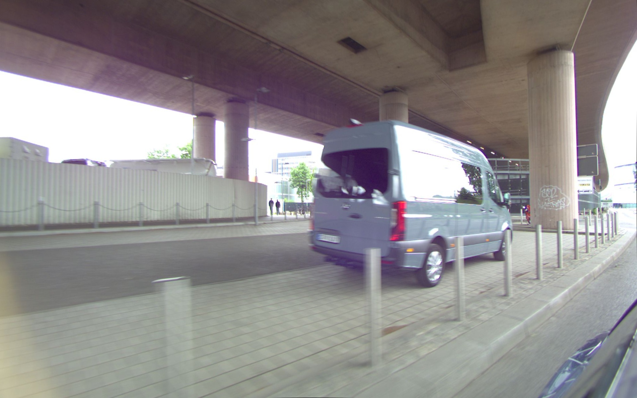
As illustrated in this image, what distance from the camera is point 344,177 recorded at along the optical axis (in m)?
5.35

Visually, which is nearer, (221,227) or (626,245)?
(626,245)

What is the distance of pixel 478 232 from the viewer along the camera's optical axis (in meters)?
6.55

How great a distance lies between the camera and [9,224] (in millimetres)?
12694

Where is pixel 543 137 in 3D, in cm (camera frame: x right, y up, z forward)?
(1145, 279, 1647)

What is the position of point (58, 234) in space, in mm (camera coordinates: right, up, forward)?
(-7959, -1189, 10271)

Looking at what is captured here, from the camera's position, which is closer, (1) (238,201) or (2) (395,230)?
(2) (395,230)

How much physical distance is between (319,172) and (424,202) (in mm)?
1898

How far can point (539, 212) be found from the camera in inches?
657

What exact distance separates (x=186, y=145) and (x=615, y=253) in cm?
5042

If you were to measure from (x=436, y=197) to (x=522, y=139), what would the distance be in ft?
137

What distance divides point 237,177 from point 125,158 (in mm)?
7642

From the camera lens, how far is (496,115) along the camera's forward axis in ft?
96.9

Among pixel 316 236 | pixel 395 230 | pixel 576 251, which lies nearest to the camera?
pixel 395 230

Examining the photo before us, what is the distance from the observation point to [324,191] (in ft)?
19.8

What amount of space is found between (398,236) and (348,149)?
162 centimetres

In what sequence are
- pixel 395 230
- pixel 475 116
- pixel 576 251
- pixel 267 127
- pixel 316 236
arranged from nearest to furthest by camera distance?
pixel 395 230
pixel 316 236
pixel 576 251
pixel 475 116
pixel 267 127

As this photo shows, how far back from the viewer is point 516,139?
129 feet

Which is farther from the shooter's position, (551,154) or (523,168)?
(523,168)

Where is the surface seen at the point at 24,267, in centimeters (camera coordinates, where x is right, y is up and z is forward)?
(-530, -127, 603)

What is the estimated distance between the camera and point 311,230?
6040mm

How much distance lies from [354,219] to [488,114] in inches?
1152

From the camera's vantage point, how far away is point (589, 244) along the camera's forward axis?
985cm
